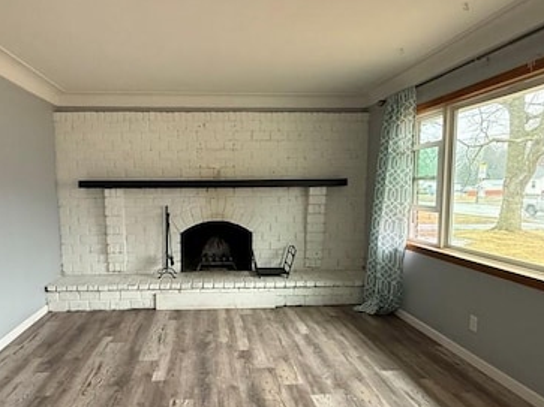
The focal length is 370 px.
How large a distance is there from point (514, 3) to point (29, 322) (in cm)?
430

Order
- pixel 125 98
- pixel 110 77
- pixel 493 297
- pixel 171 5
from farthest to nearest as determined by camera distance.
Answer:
pixel 125 98
pixel 110 77
pixel 493 297
pixel 171 5

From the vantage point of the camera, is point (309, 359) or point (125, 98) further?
point (125, 98)

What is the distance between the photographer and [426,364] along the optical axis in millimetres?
2790

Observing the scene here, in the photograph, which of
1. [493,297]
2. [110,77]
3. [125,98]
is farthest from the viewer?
[125,98]

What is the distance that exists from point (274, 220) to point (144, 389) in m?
2.63

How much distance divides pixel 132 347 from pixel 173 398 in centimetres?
87

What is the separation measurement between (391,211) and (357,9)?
198 centimetres

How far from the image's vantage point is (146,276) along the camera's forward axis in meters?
4.09

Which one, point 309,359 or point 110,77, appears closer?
point 309,359

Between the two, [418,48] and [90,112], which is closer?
[418,48]

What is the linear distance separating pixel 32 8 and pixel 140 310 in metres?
2.84

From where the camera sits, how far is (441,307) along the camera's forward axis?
3215 millimetres

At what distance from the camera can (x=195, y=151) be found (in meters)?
4.26

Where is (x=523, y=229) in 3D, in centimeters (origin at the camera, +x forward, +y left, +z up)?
(265, -161, -19)

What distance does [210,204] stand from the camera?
171 inches

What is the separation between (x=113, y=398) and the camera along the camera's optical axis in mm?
2086

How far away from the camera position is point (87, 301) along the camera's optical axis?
3608 mm

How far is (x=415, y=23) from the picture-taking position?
2538 millimetres

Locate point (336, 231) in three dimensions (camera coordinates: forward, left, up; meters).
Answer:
(4.63, -0.74, -0.36)

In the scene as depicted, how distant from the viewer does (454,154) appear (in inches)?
130

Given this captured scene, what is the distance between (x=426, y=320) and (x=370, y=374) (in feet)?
3.44

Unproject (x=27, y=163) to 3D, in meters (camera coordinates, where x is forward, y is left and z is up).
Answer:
(3.22, 2.35, 0.37)
